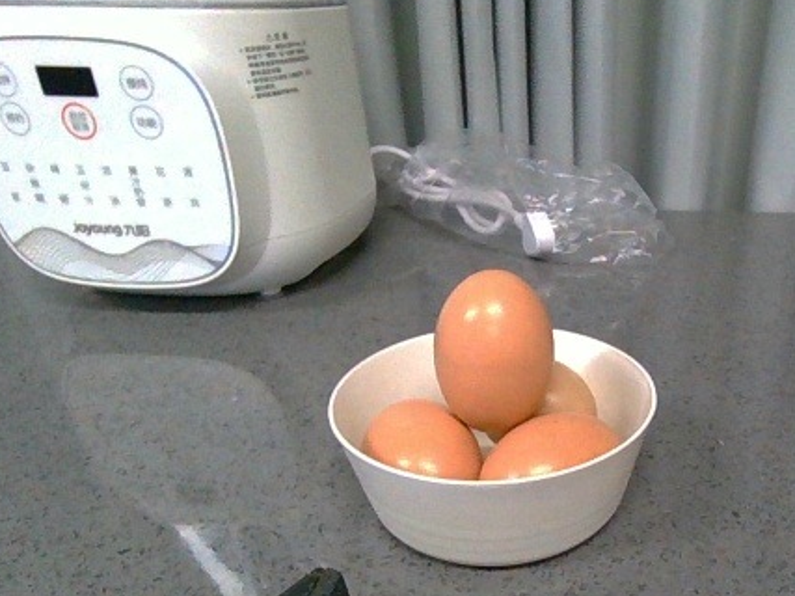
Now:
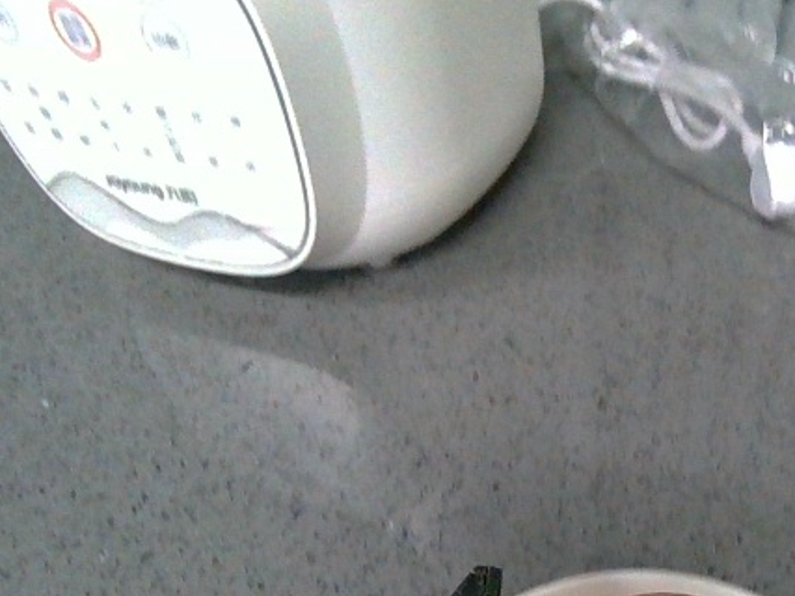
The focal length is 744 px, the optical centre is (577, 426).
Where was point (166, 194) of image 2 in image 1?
[124, 231]
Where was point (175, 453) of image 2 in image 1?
[141, 385]
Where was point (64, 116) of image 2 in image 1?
[50, 183]
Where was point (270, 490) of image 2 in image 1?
[220, 391]
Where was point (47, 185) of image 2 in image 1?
[16, 242]
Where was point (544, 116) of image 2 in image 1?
[374, 226]
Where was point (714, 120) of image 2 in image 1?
[493, 215]
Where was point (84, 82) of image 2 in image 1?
[76, 156]
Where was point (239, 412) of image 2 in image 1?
[184, 364]
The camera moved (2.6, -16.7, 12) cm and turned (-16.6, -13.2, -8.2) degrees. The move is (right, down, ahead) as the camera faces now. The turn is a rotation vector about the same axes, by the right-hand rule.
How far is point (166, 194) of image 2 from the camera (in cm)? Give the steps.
Match in image 1: (124, 231)
Lens distortion: small
Corrected for the turn = (124, 231) rotated by (16.6, 13.2, 8.2) degrees = (338, -45)
Shift in y = -45 − 194 = -239 px
Pixels from centre = -45 − 426 = -471 px
Depth = (focal length × move down − pixels from centre × move ahead) / shift = (744 × (-16.7) − (-471) × 12) / (-239) = (-12424.8 − (-5652)) / (-239) = -6772.8 / (-239) = 28.3 cm
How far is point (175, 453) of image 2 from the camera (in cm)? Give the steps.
Match in image 1: (141, 385)
Lens distortion: small
Corrected for the turn = (141, 385) rotated by (16.6, 13.2, 8.2) degrees = (351, 125)
Shift in y = 125 − 453 = -328 px
Pixels from centre = 125 − 426 = -301 px
Depth = (focal length × move down − pixels from centre × move ahead) / shift = (744 × (-16.7) − (-301) × 12) / (-328) = (-12424.8 − (-3612)) / (-328) = -8812.8 / (-328) = 26.9 cm
